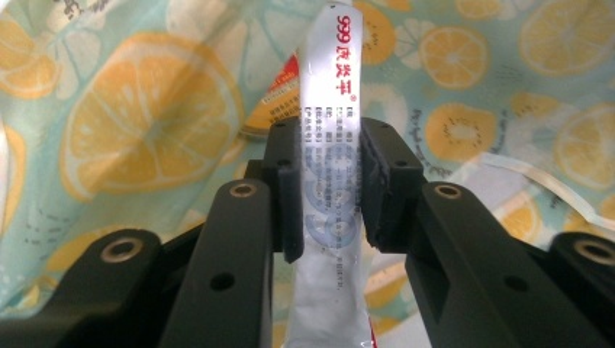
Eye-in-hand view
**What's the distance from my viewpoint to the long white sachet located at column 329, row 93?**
88 mm

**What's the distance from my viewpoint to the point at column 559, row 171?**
197 mm

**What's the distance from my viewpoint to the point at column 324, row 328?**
98 mm

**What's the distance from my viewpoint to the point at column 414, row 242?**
81 mm

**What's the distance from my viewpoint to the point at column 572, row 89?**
195 mm

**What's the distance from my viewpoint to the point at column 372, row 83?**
202 mm

